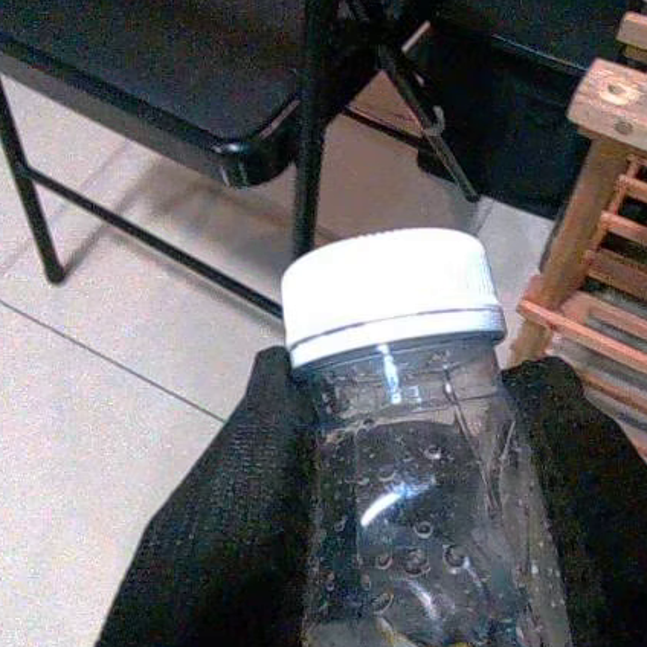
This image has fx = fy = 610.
Input: In pixel coordinates where y counts downward from the top row, which of the white cap seen at (415, 283) or the bottle seen at (435, 605) has the smaller y value?
Output: the white cap
Input: Which of the bottle seen at (435, 605) or the white cap seen at (415, 283) sits with a smaller gap to the image's lower border?
Output: the bottle
